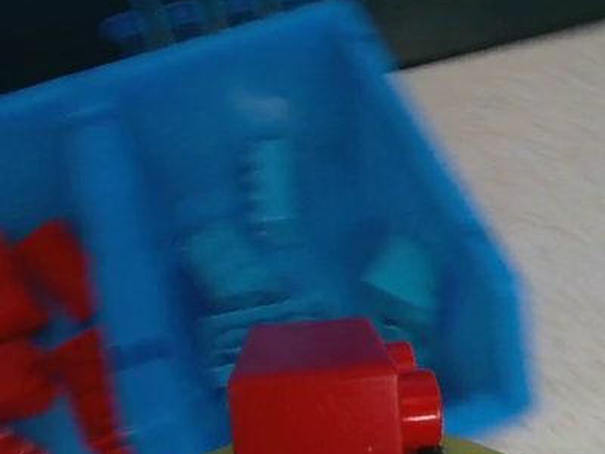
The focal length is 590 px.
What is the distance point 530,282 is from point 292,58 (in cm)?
19.5

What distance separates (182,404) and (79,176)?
0.126 m

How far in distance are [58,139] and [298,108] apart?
0.142 metres

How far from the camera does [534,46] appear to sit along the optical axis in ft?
1.516

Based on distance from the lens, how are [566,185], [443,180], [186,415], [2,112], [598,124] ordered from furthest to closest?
[598,124]
[566,185]
[2,112]
[443,180]
[186,415]

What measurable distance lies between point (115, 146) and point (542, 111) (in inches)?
11.78

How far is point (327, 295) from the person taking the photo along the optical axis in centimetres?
35.6

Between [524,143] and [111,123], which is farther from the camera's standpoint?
[524,143]

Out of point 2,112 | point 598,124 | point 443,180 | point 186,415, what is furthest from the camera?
point 598,124

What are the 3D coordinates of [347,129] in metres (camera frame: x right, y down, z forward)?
(0.029, -0.063, 0.385)

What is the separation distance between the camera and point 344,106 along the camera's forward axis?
1.213 feet

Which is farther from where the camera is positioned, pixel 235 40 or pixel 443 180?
pixel 235 40

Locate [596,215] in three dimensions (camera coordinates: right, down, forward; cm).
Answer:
(19.1, -0.8, 37.1)

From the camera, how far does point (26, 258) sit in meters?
0.373

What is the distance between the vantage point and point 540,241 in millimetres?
365

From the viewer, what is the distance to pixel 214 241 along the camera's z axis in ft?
1.196

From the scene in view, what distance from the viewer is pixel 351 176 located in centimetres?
40.2

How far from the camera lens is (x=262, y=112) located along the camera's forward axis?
37.2cm

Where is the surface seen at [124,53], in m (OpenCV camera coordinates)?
(-0.119, -0.116, 0.408)

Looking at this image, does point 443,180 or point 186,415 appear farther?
point 443,180

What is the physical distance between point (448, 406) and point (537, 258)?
14.0 centimetres

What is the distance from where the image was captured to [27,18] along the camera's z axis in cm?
37.6

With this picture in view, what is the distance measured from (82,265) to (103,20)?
0.511ft
